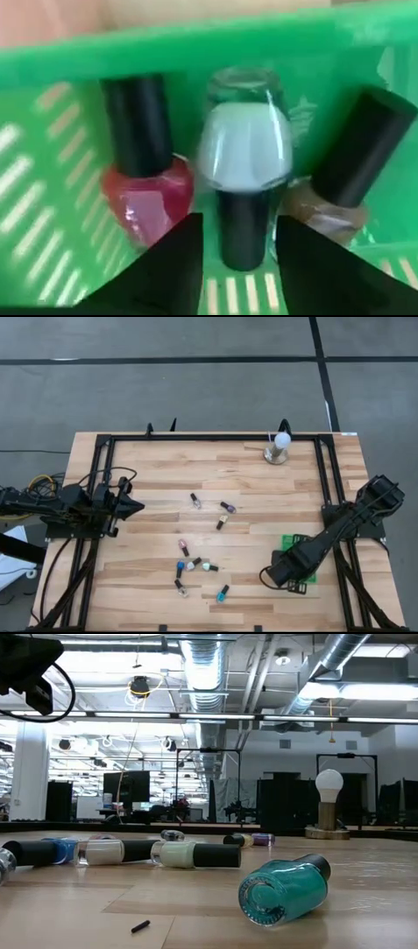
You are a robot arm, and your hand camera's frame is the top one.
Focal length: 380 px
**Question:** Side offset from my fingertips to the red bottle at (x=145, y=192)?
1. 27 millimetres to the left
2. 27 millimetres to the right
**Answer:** 1. 27 millimetres to the left

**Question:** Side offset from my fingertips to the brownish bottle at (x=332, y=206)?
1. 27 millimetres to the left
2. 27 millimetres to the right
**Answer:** 2. 27 millimetres to the right

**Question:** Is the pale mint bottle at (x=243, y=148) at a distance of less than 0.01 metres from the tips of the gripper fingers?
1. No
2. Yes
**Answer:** 1. No

